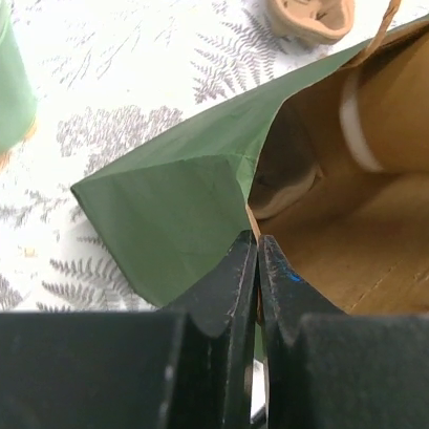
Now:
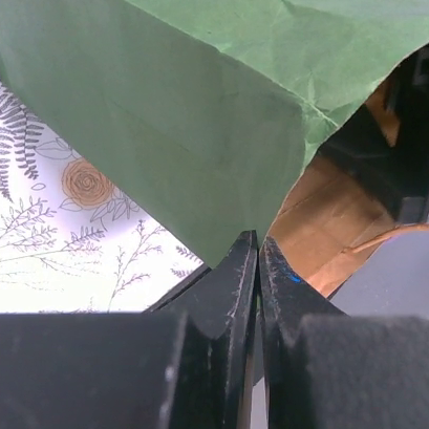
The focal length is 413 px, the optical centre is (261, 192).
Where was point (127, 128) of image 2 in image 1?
hidden
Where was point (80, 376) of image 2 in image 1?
on the gripper
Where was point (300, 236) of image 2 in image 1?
hidden
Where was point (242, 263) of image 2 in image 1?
on the gripper
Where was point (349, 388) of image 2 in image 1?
on the gripper
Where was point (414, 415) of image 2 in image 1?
on the gripper
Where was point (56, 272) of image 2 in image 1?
hidden
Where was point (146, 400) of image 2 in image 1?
on the gripper
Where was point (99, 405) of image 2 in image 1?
on the gripper
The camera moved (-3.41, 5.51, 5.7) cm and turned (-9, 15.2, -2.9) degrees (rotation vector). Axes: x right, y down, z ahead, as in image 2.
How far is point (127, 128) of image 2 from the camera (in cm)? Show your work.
In image 1: hidden, so can't triangulate
Depth by eye ≈ 18.3 cm
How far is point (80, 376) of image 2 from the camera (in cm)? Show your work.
In image 1: it moves with the camera, so can't triangulate
Depth by eye ≈ 3.1 cm
